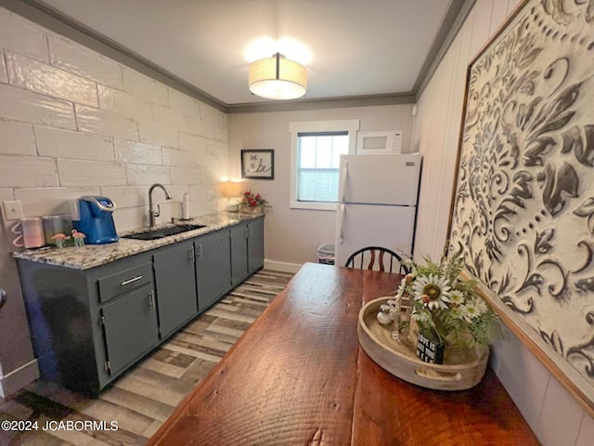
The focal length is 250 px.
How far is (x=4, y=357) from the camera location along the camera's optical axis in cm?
157

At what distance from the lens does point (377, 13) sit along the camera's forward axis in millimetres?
1599

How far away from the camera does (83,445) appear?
4.37 feet

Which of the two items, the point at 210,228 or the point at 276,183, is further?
the point at 276,183

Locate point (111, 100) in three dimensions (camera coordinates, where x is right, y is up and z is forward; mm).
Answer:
(-1539, 1014, 2088)

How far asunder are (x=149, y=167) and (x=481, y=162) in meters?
2.67

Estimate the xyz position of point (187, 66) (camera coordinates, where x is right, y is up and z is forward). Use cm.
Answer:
(-104, 148, 238)

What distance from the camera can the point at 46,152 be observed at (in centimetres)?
169

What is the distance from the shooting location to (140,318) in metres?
1.82

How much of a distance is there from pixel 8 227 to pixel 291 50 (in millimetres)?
2295

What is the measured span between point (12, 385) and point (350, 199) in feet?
9.32

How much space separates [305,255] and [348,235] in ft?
4.10

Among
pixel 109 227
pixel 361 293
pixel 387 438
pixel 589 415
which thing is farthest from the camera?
pixel 109 227

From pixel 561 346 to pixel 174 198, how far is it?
307 cm

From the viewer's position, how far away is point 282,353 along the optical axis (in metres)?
0.91

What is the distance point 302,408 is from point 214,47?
2438mm

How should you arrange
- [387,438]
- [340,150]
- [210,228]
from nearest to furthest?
[387,438] < [210,228] < [340,150]

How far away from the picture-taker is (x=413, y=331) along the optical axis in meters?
0.93

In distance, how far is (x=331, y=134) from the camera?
342 centimetres

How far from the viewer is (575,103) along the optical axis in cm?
55

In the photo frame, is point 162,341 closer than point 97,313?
No

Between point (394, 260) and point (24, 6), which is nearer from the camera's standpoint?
point (24, 6)

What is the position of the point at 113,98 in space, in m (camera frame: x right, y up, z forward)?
(-1.53, 1.04, 2.10)
